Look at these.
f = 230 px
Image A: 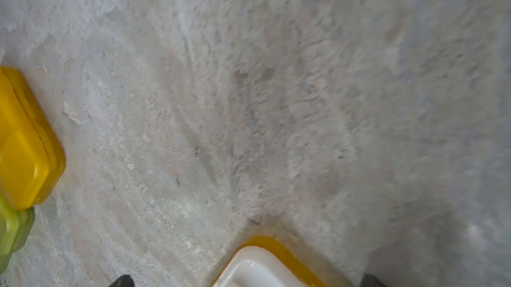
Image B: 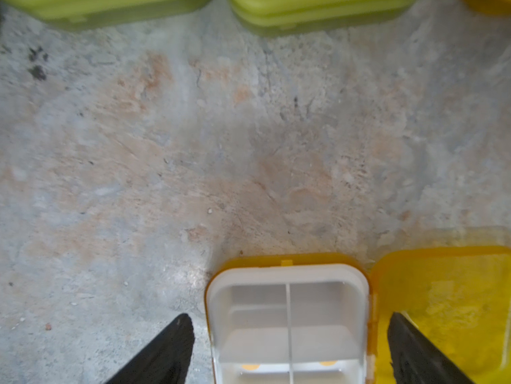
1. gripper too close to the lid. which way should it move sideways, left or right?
left
